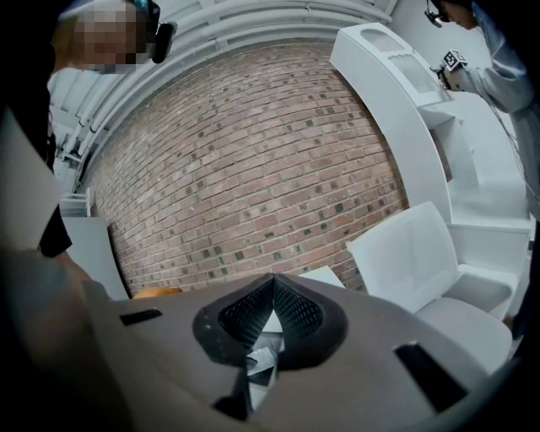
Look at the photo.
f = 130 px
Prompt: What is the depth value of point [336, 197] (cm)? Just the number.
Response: 57.5

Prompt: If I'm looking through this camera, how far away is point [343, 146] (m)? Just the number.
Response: 0.568

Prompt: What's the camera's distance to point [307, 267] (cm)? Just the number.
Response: 58.9

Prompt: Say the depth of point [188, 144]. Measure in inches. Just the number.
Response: 24.3

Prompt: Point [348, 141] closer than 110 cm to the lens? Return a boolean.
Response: true

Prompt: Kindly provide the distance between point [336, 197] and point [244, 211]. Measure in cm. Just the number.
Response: 45.0

